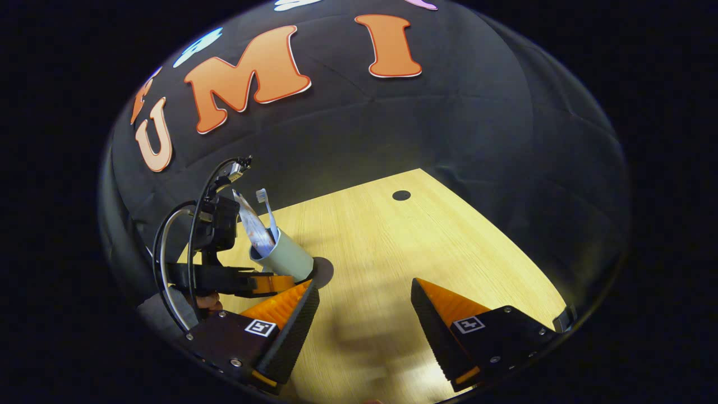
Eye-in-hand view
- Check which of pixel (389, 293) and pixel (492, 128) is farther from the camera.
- pixel (492, 128)
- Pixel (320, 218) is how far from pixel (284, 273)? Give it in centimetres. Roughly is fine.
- 24cm
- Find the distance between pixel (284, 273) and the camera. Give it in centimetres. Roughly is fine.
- 26cm
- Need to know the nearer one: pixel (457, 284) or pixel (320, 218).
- pixel (457, 284)
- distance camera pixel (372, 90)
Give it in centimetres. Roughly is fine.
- 37cm
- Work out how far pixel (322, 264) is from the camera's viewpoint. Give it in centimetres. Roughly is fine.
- 34cm
